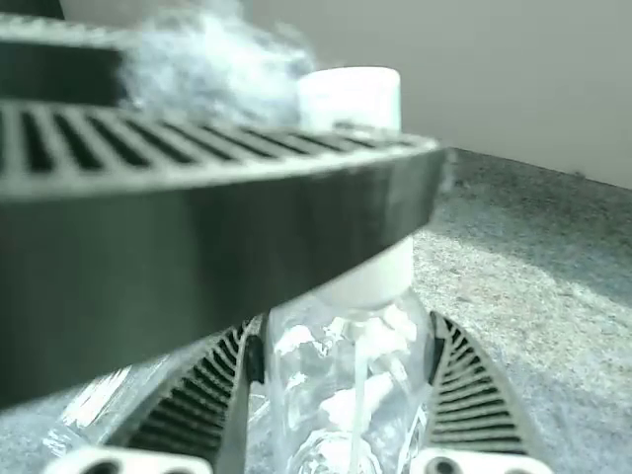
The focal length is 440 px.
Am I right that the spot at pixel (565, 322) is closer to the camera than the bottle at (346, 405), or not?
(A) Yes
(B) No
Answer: (B) No
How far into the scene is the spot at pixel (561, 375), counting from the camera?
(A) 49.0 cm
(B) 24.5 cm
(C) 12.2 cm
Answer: (B) 24.5 cm
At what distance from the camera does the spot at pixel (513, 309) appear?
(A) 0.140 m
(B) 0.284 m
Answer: (B) 0.284 m
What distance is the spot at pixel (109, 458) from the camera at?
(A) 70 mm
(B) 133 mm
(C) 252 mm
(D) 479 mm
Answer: (A) 70 mm
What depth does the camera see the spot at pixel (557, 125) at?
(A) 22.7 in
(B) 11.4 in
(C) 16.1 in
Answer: (C) 16.1 in
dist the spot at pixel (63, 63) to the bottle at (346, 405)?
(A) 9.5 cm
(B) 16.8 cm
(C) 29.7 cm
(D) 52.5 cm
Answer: (A) 9.5 cm
